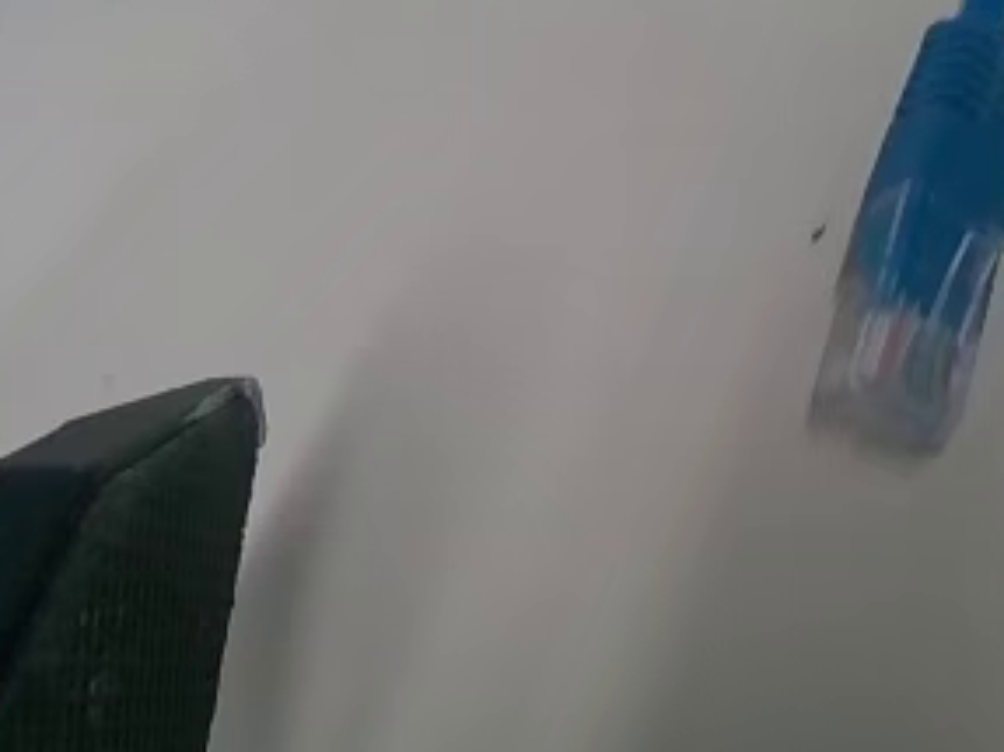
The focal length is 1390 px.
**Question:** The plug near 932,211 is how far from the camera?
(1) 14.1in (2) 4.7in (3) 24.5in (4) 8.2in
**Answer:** (2)

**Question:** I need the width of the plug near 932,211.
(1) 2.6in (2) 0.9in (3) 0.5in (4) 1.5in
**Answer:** (3)

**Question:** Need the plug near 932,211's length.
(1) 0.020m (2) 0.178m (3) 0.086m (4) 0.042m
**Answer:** (4)

